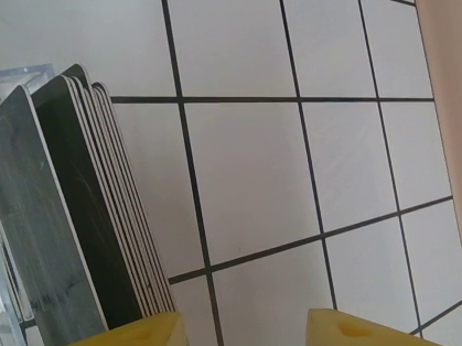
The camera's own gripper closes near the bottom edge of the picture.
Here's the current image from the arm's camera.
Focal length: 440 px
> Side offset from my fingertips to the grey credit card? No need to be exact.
left by 5cm
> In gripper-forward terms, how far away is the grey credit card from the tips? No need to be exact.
2cm
